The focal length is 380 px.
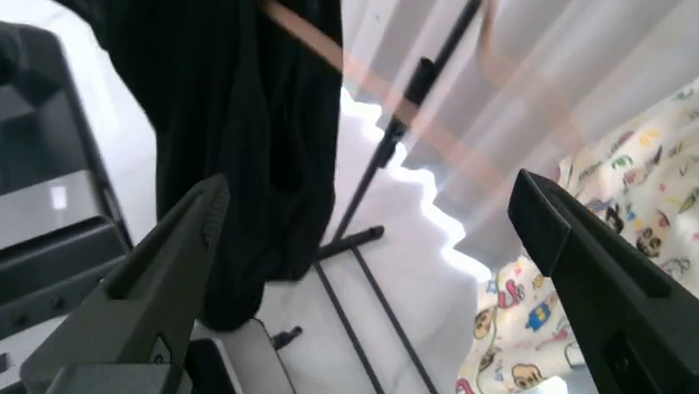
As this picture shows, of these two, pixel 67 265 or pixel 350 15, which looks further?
pixel 350 15

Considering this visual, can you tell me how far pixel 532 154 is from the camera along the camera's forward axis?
44.14 inches

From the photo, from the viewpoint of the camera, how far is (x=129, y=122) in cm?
128.6

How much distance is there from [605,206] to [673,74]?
0.527m

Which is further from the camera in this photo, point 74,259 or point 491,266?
point 491,266

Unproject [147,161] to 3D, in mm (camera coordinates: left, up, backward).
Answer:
(665, 116, -1228)

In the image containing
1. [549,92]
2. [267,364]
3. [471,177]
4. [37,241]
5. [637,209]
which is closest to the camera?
[37,241]

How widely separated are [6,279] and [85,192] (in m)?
0.086

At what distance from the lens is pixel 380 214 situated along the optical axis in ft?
4.526

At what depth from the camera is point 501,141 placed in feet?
3.902

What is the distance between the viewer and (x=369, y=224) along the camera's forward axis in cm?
135.4

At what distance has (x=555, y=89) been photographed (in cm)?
100.8

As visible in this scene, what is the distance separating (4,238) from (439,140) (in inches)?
50.49

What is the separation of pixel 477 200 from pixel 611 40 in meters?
0.618

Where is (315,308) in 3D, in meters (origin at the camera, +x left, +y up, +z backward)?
(0.101, -0.334, -1.137)

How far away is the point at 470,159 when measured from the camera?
1.317 m

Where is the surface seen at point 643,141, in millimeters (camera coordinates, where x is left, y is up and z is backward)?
(-392, 74, -504)

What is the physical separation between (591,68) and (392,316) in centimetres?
86.7

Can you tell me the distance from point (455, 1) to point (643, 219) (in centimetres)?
101.3

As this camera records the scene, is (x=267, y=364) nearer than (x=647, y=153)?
No

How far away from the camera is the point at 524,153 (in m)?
1.142

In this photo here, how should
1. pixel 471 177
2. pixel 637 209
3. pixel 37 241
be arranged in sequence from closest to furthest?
pixel 37 241 → pixel 637 209 → pixel 471 177

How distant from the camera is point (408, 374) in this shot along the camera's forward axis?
1.118 metres
